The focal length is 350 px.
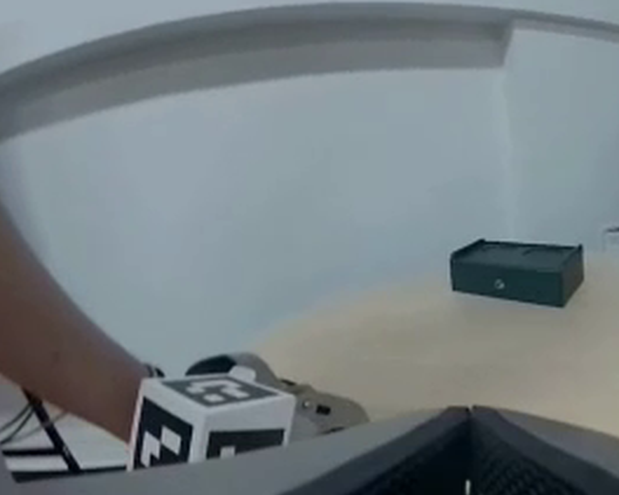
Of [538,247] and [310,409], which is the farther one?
[538,247]

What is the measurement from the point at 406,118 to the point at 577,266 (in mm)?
712

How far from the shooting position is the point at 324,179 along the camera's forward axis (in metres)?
1.09

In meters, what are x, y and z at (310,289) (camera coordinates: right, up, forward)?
(0.002, -0.132, 1.158)

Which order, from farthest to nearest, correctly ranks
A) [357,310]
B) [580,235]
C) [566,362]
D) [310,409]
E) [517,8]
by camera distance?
[580,235], [517,8], [357,310], [566,362], [310,409]

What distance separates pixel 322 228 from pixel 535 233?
711 mm

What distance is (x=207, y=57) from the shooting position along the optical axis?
1031 mm

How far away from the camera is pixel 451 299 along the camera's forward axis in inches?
25.39

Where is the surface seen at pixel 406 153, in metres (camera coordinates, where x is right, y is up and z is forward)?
(0.288, 0.295, 1.060)

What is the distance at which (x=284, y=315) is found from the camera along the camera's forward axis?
1.18 m

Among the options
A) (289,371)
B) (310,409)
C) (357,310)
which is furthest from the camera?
(357,310)

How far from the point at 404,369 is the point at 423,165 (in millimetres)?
773

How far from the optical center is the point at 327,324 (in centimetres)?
67.5

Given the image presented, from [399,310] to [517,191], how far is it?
2.370 ft

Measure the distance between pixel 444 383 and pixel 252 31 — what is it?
3.483 ft

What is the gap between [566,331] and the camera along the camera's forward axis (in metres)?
0.42

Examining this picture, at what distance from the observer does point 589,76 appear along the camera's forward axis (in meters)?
0.87

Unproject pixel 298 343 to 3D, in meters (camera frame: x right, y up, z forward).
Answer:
(-0.022, -0.163, 0.627)

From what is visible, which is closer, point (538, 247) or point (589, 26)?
point (538, 247)

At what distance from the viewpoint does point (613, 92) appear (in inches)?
34.11

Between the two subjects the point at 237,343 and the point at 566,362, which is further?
the point at 237,343

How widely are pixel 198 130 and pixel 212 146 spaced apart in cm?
6.4

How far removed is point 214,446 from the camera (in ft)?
0.55
